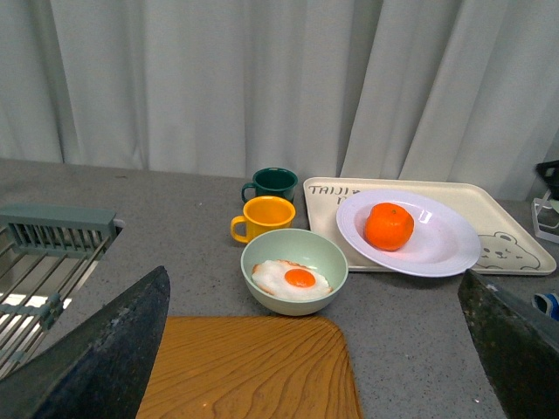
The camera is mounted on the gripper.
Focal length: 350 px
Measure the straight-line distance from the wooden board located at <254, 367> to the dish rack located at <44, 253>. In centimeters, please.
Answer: Best guess: 47.1 centimeters.
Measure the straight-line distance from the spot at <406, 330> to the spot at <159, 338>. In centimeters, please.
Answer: Best guess: 40.0 centimeters.
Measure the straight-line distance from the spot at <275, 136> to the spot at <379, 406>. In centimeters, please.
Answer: Best guess: 49.5 centimeters.
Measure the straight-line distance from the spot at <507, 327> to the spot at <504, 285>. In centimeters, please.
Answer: Best guess: 52.3 centimeters.
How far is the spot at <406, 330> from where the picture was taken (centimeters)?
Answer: 42.8 centimeters, roughly.
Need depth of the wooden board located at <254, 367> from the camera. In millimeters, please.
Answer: The depth is 359 millimeters.
